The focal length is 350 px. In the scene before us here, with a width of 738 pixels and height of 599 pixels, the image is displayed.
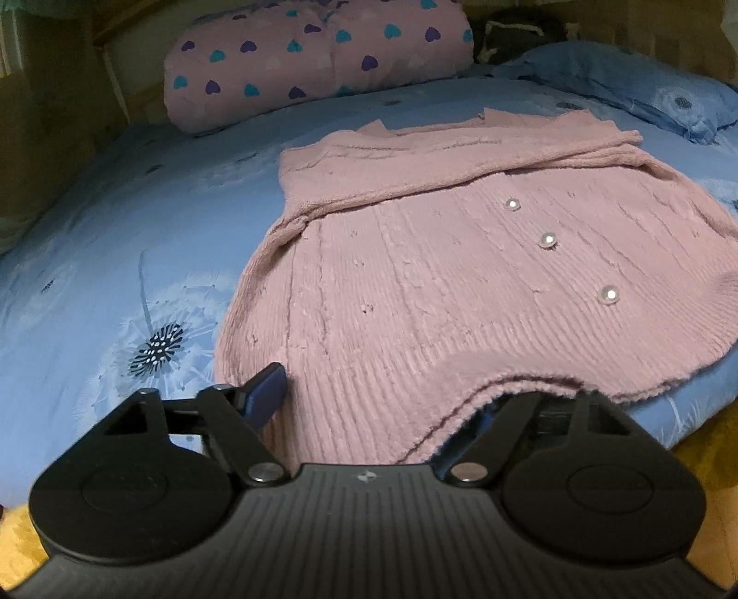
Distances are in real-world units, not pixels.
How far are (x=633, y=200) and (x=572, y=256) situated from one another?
0.13 meters

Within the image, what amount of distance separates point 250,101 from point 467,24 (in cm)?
62.9

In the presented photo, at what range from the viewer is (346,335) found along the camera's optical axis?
0.618 feet

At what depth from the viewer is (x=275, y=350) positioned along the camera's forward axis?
0.611 ft

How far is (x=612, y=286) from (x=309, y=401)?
0.18 metres

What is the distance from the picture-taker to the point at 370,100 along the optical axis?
2.439 ft

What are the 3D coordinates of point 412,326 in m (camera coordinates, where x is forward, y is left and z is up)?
(0.186, -0.023, -0.020)

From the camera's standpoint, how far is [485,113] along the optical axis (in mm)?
464

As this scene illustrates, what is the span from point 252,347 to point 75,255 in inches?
19.76

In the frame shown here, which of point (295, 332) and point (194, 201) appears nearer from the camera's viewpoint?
point (295, 332)

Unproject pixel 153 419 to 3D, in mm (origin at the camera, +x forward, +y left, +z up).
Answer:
(73, 57, -34)

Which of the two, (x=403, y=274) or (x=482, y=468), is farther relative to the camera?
(x=403, y=274)

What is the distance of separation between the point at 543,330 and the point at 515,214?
128mm

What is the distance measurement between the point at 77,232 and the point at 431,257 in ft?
2.33

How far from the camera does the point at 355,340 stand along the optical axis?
0.606 ft

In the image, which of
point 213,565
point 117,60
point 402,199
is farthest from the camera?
point 117,60

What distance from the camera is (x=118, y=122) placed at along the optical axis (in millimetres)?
1158

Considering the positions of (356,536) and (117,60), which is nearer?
(356,536)

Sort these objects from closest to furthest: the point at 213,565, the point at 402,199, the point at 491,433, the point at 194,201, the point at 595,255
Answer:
the point at 213,565, the point at 491,433, the point at 595,255, the point at 402,199, the point at 194,201

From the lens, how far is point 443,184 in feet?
1.02

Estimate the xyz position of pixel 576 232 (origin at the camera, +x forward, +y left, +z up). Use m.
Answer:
(0.220, -0.153, 0.042)

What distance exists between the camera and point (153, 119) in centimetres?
126.8

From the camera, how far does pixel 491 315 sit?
178 mm
